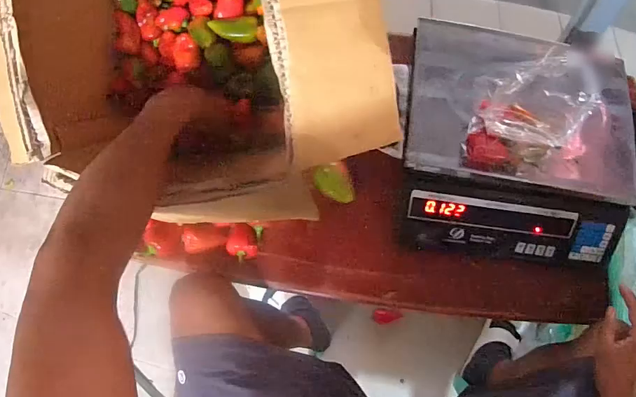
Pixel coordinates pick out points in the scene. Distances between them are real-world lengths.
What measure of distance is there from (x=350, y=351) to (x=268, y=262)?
1.632 feet

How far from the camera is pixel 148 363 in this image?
1.012m

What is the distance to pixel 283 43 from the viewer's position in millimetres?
331

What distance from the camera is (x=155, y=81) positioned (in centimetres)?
61.6

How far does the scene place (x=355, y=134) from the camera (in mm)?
378

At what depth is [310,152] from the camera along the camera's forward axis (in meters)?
0.371

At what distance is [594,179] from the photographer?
487 mm

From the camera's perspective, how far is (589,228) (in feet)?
1.716

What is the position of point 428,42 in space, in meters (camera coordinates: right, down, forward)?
(0.154, -0.212, 0.552)

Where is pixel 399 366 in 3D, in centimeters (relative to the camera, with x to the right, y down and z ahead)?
(20.6, 41.8, 100.3)

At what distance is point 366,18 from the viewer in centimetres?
34.5

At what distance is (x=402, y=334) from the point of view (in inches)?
40.71

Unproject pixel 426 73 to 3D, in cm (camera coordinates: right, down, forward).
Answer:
(14.3, -16.3, 53.8)
